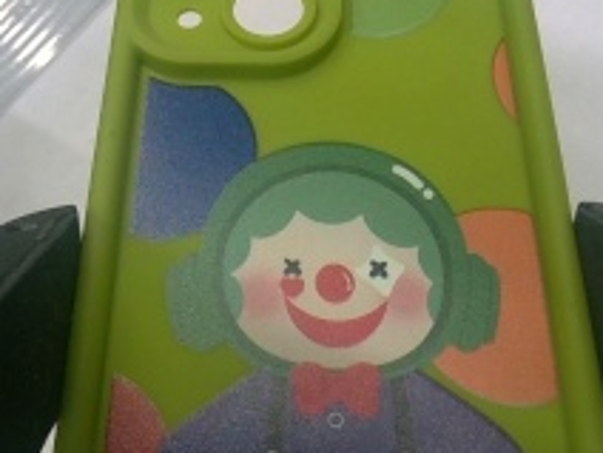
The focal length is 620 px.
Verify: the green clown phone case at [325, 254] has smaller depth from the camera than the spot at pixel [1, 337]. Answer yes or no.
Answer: no
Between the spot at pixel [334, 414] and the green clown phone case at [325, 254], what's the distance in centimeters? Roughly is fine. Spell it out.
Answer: two centimetres
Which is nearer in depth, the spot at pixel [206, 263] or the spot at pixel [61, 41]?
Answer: the spot at pixel [206, 263]
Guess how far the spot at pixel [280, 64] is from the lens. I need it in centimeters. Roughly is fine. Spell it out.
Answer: ten centimetres
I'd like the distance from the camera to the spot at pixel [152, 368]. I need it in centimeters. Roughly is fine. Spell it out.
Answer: eight centimetres
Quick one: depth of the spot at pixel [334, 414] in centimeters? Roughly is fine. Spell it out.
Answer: eight centimetres
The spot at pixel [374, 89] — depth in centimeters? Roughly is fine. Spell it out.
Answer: ten centimetres
